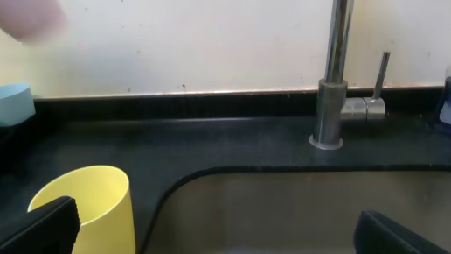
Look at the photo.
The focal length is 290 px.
Holding the gripper still, which way must the faucet at (338, 108) be shifted, right or left as the camera sees it, to end up at the gripper? Format: JSON

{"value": "left"}

If the faucet at (338, 108) and the yellow cup at (96, 185) were packed into a tray keeping their left-to-right order from the photo, which end would the faucet at (338, 108) go in, left or right? Format: JSON

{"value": "right"}

To crop the faucet at (338, 108) out of the photo while keeping the yellow cup at (96, 185), which edge should you trim from: bottom or top? Format: JSON

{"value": "top"}

If I pad the canvas so the yellow cup at (96, 185) ends up centred, which side needs no padding, left or right? Format: JSON

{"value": "right"}

With y measured upward from the image's bottom edge, is the y of the yellow cup at (96, 185) less than the y of the faucet at (338, 108)? Format: JSON

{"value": "yes"}

